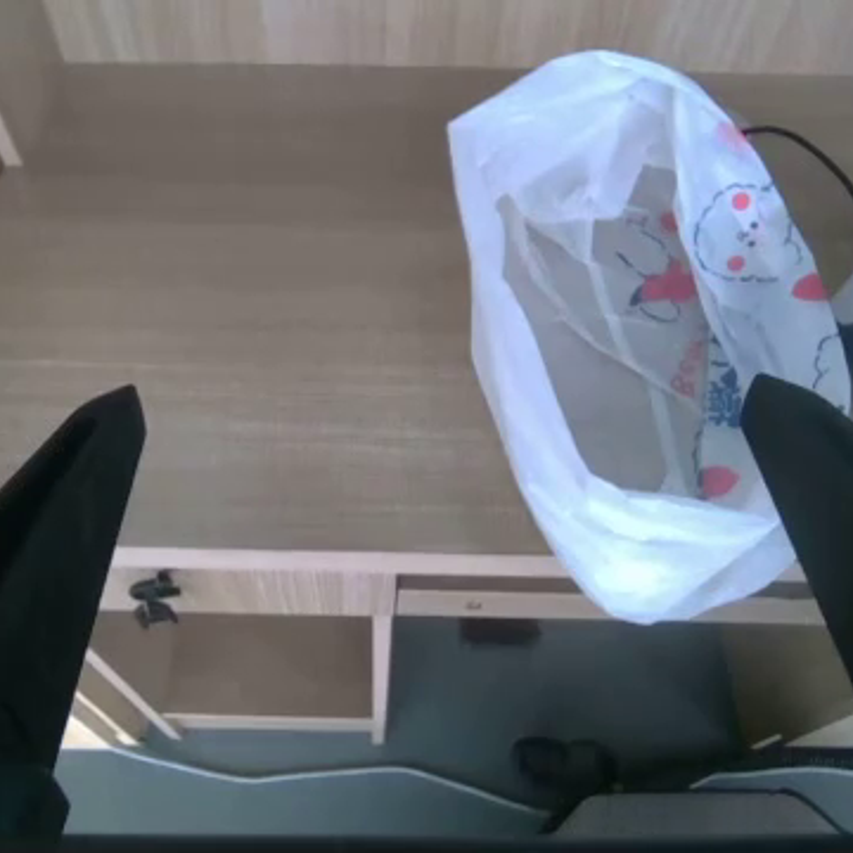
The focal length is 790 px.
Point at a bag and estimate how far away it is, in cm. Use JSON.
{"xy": [648, 294], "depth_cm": 55.5}
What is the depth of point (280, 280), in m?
0.57
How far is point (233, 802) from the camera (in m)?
1.05
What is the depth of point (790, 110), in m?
0.69
